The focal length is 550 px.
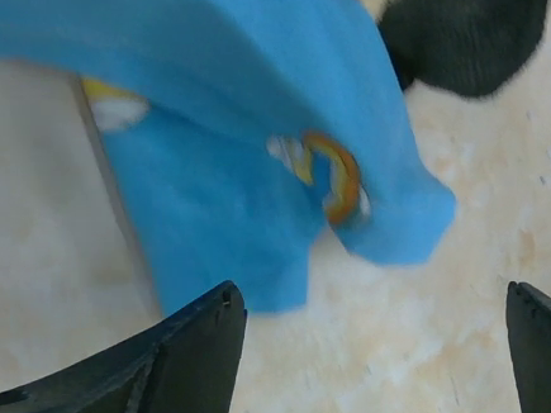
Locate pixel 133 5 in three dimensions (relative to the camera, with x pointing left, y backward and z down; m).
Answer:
(0.028, -0.119, -0.041)

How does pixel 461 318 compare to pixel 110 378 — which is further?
pixel 461 318

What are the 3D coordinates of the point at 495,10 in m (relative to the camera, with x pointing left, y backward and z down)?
(-0.072, -0.171, -0.064)

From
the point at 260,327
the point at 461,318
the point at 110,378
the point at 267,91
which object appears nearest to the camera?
the point at 110,378

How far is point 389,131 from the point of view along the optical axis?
153mm

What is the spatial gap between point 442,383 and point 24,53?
205 mm

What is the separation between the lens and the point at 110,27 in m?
0.128

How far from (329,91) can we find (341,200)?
37 millimetres

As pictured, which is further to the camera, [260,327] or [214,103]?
[260,327]

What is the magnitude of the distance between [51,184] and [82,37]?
52mm

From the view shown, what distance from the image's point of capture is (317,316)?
0.696 ft

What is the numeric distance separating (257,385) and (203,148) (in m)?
0.088

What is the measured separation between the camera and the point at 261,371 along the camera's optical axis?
0.663 feet

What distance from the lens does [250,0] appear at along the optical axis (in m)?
0.118

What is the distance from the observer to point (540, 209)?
0.270 m

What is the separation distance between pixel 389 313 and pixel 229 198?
0.091 meters

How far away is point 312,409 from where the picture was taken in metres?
0.212

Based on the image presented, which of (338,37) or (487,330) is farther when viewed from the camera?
(487,330)

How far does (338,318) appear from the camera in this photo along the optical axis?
0.710ft

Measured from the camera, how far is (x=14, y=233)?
0.552 ft

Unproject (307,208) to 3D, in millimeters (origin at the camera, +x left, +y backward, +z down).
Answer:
(-11, -187, 1)

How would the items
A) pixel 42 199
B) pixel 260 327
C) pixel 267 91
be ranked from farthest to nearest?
pixel 260 327 > pixel 42 199 > pixel 267 91

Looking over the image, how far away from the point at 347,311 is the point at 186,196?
0.082 metres
